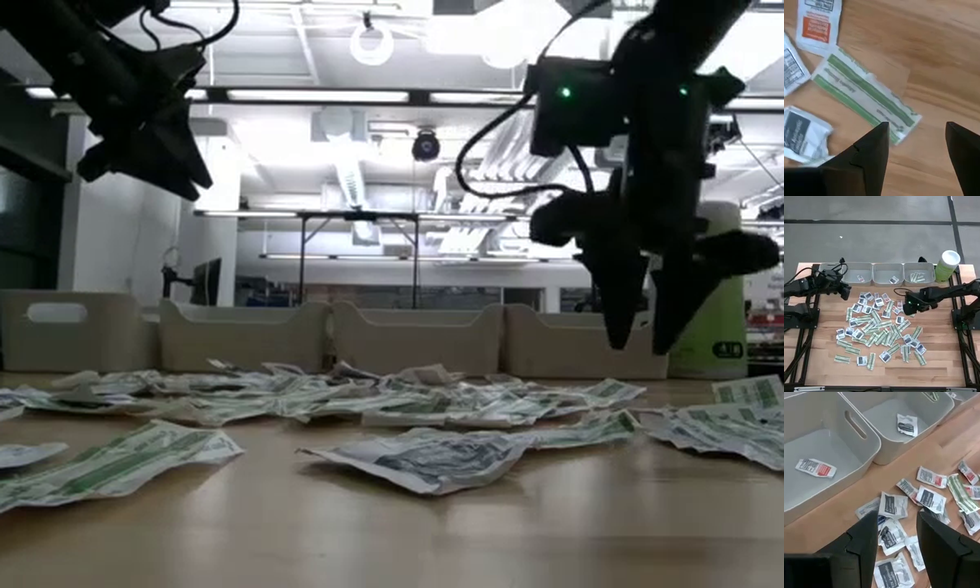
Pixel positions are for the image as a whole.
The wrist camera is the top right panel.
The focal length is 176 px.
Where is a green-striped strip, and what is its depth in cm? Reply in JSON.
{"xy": [864, 93], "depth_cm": 14.1}
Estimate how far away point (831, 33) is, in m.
0.132
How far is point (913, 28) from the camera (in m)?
0.127
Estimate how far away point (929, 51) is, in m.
0.130
